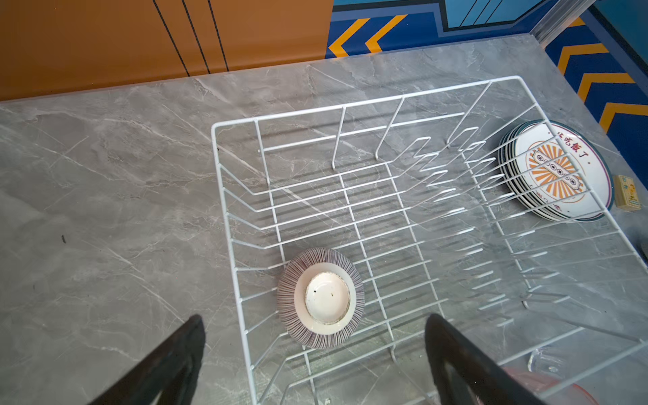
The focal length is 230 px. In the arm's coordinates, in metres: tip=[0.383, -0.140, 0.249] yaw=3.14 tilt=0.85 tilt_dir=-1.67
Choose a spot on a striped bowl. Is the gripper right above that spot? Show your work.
Striped bowl: at (321, 297)
Going straight down, the gripper lands at: (296, 308)
Offset right in the image ≈ 0.026 m
Offset up in the image ≈ 0.010 m
Image right, in the arm's axes = (cos(yaw), sin(yaw)) = (cos(3.14), sin(3.14)) = (-1.000, 0.002)
Image up, in the arm's axes = (-sin(yaw), cos(yaw)) = (-0.002, -1.000)
Move = offset right · image right + offset up · image up = 0.026 · (-1.000, 0.002) + 0.010 · (-0.002, -1.000) = (-0.026, -0.010) m
New position = tip + move = (0.383, -0.140) + (-0.026, -0.010) = (0.357, -0.150) m
Length of the move = √((-0.026)² + (-0.010)²) = 0.028 m
Lined up (within 0.02 m)? 0.028 ≥ 0.02, so no
